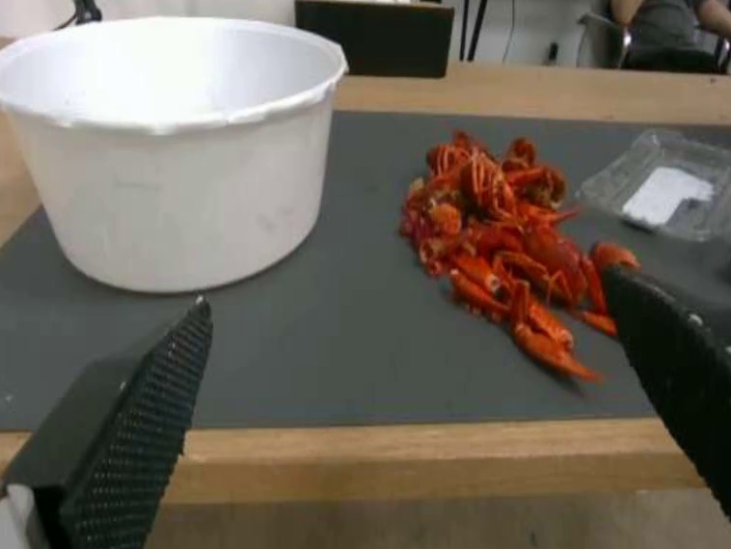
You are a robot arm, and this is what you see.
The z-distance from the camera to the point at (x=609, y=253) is 30.7 cm.
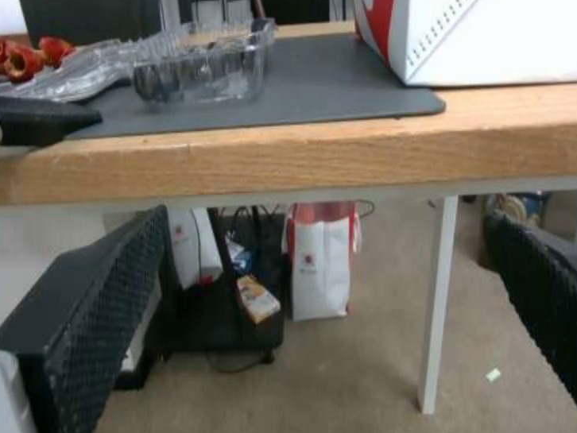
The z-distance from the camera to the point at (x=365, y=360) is 115.5 cm.
